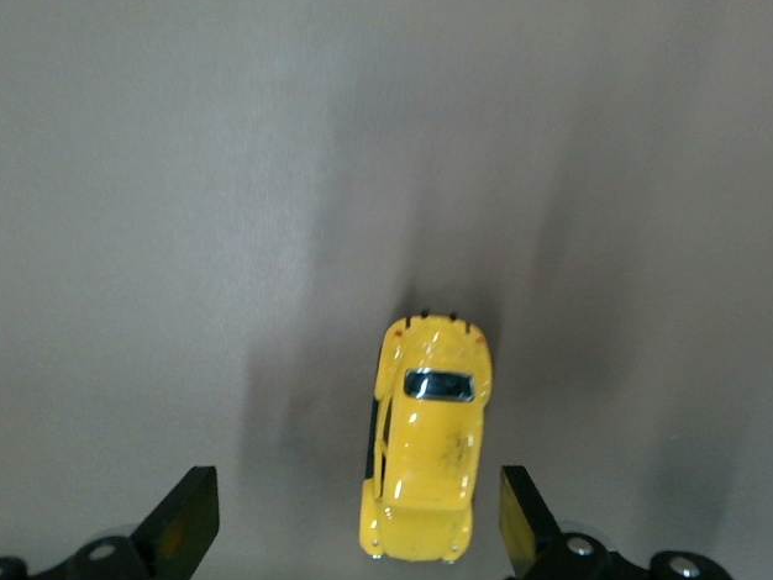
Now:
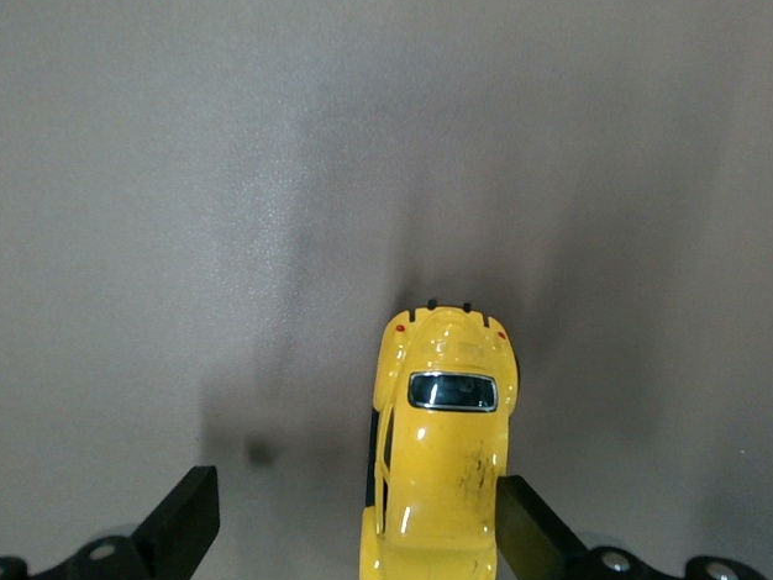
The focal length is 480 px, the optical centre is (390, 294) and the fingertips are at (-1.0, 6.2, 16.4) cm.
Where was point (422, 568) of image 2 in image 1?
[412, 526]
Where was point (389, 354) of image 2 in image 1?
[389, 354]
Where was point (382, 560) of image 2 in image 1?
[378, 520]
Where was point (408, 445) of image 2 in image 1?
[402, 427]
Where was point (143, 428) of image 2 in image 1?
[181, 410]
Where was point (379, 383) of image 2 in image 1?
[380, 377]
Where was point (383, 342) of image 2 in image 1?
[384, 343]
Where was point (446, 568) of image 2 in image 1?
[431, 526]
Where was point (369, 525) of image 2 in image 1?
[369, 492]
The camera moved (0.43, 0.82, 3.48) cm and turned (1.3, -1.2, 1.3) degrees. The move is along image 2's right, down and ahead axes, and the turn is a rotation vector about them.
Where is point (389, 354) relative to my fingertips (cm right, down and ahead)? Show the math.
Same point in image 1: (389, 354)
Lens distortion: small
Without the rotation = (389, 354) rotated by (-1.3, 1.2, -1.3) degrees = (401, 365)
Shift in x = 401 - 389 = 12 px
Pixels from centre = 401 - 390 = 11 px
Depth = (focal length * move right - pixels from centre * move ahead) / shift = (480 * 0.43 - 11 * 3.48) / 12 = (206.4 - 38.28) / 12 = 168.12 / 12 = 14.0 cm
Right of the camera = (x - centre x) * depth / focal length = (389 - 390) * 14.0 / 480 = 0.0 cm
Down from the camera = (y - centre y) * depth / focal length = (354 - 294) * 14.0 / 480 = 1.8 cm
From the fingertips = (right, down, depth) - fingertips = (0.0, 1.8, 14.0) - (-1.0, 6.2, 16.4) = (1.0, -4.4, -2.4) cm
Would the fingertips close on that exact spot? no
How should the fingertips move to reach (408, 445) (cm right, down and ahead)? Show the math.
Same point in image 1: (402, 427)
Lens distortion: small
Without the rotation = (402, 427) rotated by (-1.3, 1.2, -1.3) degrees = (415, 438)
Shift in x = 415 - 408 = 7 px, too small to triangulate
Depth ≈ 13.8 cm
Right of the camera = (x - centre x) * depth / focal length = (408 - 390) * 13.8 / 480 = 0.5 cm
Down from the camera = (y - centre y) * depth / focal length = (445 - 294) * 13.8 / 480 = 4.3 cm
From the fingertips = (right, down, depth) - fingertips = (0.5, 4.3, 13.8) - (-1.0, 6.2, 16.4) = (1.5, -1.9, -2.6) cm
Would the fingertips close on that exact spot? no
